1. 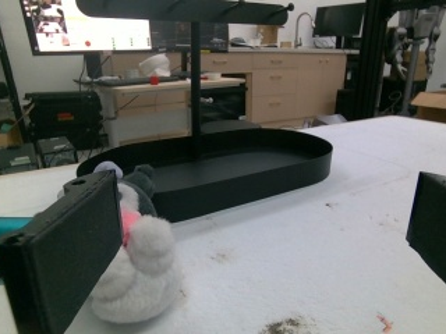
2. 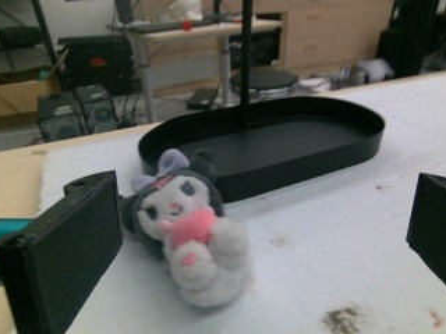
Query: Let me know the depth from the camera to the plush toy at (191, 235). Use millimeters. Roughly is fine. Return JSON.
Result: {"value_mm": 173}
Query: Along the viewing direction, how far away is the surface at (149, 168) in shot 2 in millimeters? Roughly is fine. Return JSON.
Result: {"value_mm": 284}
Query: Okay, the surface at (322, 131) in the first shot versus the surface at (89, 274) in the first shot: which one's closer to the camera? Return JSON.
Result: {"value": "surface at (89, 274) in the first shot"}
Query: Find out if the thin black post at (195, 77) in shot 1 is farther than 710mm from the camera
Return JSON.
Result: {"value": false}
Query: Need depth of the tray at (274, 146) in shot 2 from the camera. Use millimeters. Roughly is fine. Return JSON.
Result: {"value_mm": 370}
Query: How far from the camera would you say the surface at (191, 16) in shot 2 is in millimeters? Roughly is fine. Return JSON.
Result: {"value_mm": 1707}
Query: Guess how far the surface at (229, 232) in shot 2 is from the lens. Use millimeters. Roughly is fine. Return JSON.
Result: {"value_mm": 168}
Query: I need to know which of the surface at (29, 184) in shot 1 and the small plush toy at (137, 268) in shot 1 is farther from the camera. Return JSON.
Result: {"value": "surface at (29, 184) in shot 1"}
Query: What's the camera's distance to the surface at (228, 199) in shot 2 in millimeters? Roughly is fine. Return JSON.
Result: {"value_mm": 277}
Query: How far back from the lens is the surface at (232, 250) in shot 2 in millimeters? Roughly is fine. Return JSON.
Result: {"value_mm": 166}
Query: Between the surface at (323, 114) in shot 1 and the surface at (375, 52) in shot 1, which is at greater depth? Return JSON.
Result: {"value": "surface at (323, 114) in shot 1"}
